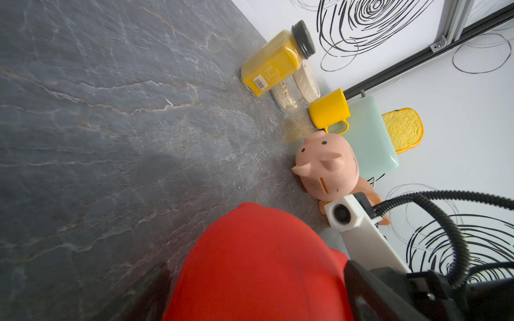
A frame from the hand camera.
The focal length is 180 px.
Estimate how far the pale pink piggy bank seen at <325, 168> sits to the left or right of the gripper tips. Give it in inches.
Roughly 4.4 in to the right.
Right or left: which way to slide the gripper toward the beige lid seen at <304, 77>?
The answer is right.
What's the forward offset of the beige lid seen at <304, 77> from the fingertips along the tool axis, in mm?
Around 282 mm to go.
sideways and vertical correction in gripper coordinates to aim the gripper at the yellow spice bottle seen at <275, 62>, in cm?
The gripper should go 2.8 cm to the right and 9.1 cm up.
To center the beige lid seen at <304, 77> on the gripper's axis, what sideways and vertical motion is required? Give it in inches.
The sideways and vertical offset from the gripper's axis to the beige lid seen at <304, 77> is 3.4 in to the right and 2.8 in up.
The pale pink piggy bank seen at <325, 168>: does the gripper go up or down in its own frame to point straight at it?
It's down in the gripper's frame.
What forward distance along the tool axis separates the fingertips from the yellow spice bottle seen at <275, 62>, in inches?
Approx. 8.5 in.
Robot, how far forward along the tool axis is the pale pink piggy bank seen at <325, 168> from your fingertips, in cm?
18.7 cm along the approach axis.
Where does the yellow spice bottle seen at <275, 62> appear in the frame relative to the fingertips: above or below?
The yellow spice bottle seen at <275, 62> appears above the fingertips in the frame.
